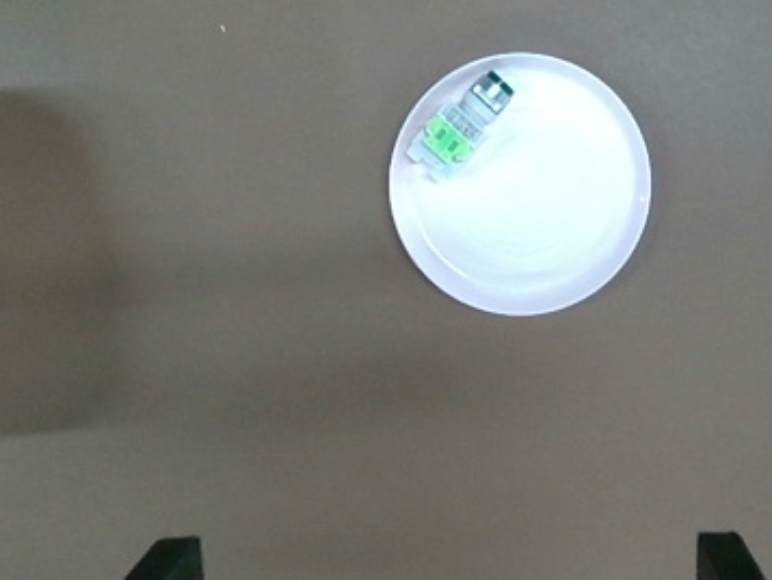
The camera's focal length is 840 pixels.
Is the target, the plate at pixel (537, 219), left or right of where the fingers are? Right.
How far away along the pointing direction is the plate at pixel (537, 219) from the gripper fingertips? 446 mm.
How much higher or lower than the tool line is the plate at pixel (537, 219), as seen by the wrist camera? 27 mm up.
